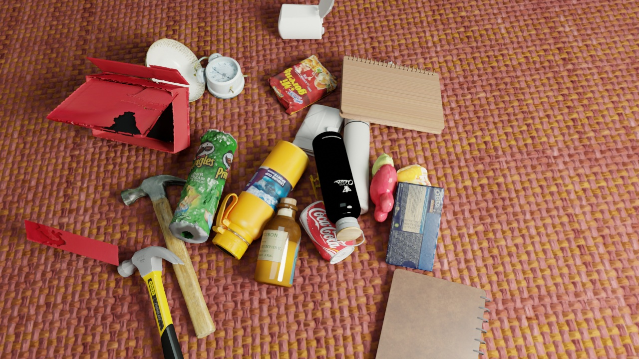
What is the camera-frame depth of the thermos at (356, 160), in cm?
89.9
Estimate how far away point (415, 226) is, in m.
0.798
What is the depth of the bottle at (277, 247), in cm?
81.5
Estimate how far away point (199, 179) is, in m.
0.824
